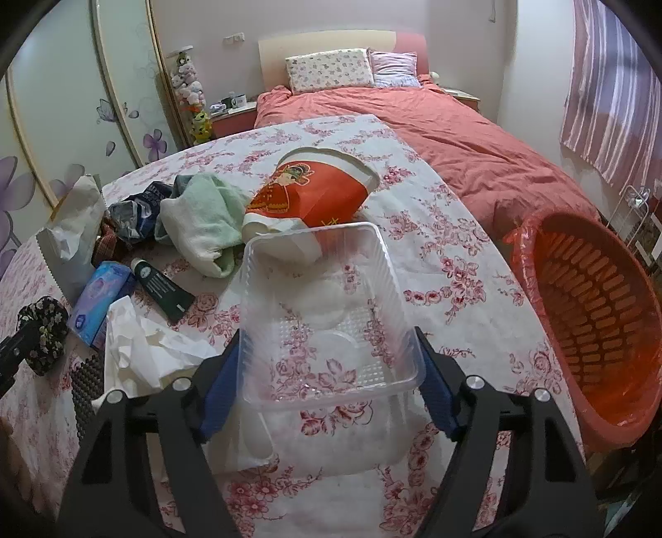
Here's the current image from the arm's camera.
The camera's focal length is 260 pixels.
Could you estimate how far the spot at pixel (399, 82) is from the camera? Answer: The spot at pixel (399, 82) sits 163.5 centimeters from the camera.
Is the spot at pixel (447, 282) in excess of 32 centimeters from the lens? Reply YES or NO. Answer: NO
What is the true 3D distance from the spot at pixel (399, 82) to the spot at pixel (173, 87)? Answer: Measured point to point, the spot at pixel (399, 82) and the spot at pixel (173, 87) are 193.3 centimeters apart.
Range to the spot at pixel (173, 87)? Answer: In this image, the depth of the spot at pixel (173, 87) is roughly 144.6 centimeters.
